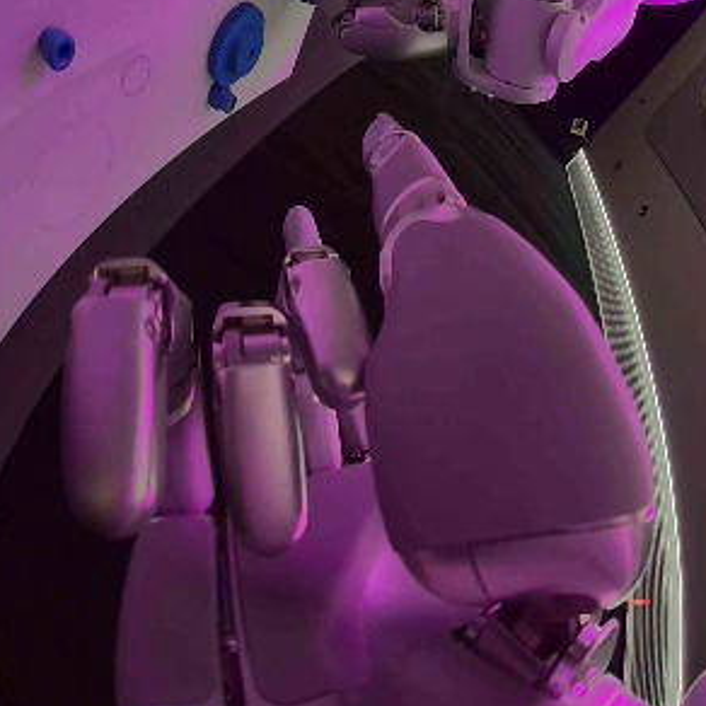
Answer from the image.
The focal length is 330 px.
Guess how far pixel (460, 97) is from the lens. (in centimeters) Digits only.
172.0
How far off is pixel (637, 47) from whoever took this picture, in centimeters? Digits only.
147.3
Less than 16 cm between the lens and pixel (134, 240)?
no
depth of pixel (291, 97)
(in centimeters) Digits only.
42.6
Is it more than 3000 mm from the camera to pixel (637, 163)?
no
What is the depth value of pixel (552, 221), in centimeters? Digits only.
173.2
